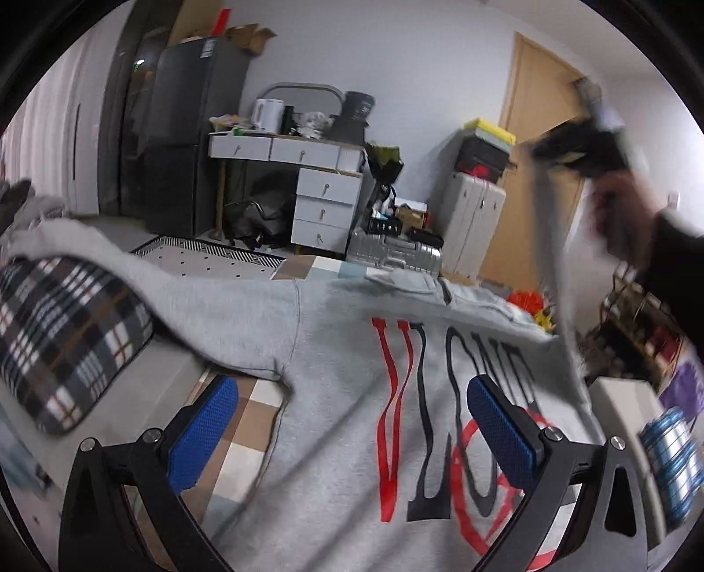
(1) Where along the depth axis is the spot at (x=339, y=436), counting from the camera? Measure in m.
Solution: 0.275 m
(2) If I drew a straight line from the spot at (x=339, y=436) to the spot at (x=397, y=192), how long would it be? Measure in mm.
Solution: 1752 mm
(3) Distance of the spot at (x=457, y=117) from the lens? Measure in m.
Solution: 1.401 m
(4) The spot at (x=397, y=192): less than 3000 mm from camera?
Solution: Yes
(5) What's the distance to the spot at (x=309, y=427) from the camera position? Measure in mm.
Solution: 278 mm
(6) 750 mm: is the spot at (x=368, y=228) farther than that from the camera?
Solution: Yes
